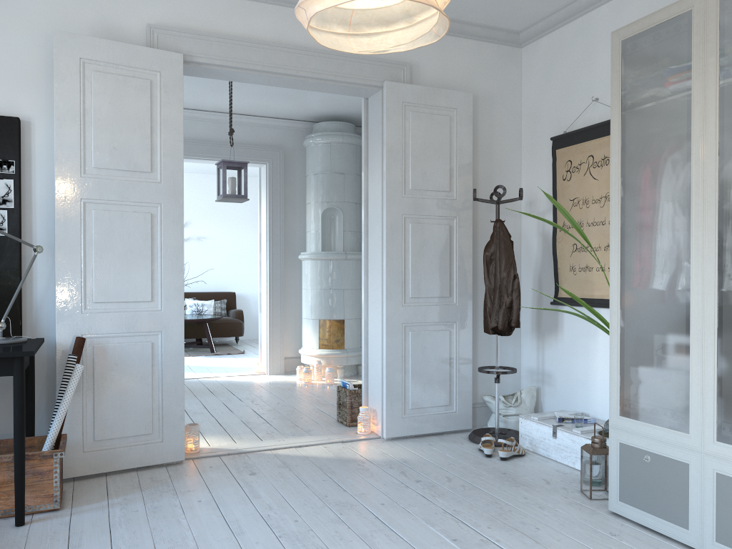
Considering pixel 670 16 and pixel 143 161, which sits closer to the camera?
pixel 670 16

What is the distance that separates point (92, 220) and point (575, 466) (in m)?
2.96

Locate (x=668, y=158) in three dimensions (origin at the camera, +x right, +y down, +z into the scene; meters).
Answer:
(2.42, -1.02, 5.07)

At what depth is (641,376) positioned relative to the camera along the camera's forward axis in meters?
5.18

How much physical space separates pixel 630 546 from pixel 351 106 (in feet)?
16.5

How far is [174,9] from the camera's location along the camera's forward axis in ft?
12.0

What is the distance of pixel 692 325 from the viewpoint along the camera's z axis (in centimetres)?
248

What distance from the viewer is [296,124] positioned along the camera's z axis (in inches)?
276

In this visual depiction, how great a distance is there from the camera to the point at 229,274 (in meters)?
10.8

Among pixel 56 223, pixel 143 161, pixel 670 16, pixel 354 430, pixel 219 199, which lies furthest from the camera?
pixel 219 199

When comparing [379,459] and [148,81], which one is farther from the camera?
[379,459]

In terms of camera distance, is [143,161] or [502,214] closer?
[143,161]

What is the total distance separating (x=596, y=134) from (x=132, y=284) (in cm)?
289

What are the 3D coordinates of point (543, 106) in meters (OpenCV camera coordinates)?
(1.24, -1.25, 4.42)

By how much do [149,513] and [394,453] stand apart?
1520 mm

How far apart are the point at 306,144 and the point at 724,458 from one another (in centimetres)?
537

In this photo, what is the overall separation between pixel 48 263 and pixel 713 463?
3.29 metres

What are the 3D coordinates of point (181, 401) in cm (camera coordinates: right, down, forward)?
(-105, 66, 363)

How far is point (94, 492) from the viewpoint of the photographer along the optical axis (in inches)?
125

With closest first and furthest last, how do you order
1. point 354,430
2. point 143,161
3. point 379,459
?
point 143,161 → point 379,459 → point 354,430

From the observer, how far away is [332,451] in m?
3.91

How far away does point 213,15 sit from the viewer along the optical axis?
3.75 meters

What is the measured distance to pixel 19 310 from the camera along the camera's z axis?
131 inches
